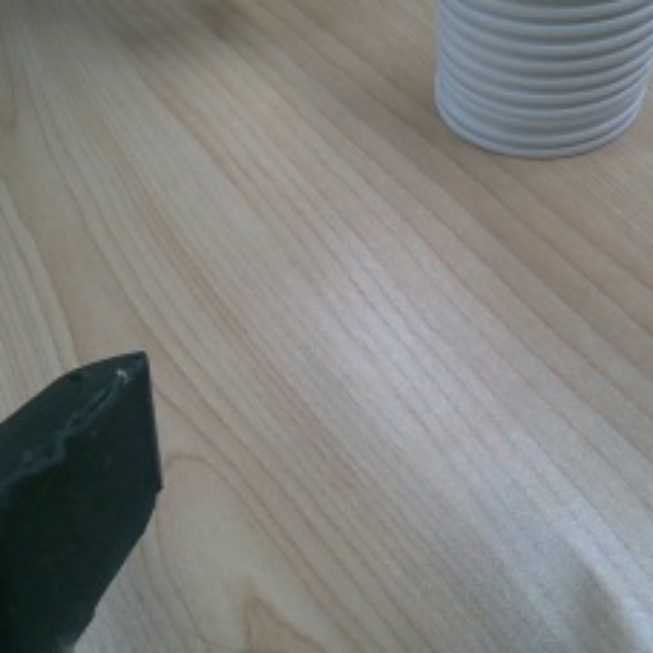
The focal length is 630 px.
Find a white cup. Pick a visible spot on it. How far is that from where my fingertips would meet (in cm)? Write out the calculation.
Where the fingertips would meet: pixel (428, 378), depth ≈ 11.2 cm
White cup: pixel (548, 58), depth ≈ 17.8 cm
Ahead = object depth - fingertip depth = 17.8 - 11.2 = 6.6 cm
Right of the fingertips ≈ 4.0 cm
Down from the fingertips ≈ -8.7 cm
Straight-line distance = √(ahead² + right² + down²) = √(6.6² + 4.0² + (-8.7)²) = 11.6 cm
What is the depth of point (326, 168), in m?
0.214
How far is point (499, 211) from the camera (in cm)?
19.6
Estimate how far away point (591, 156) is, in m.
0.206
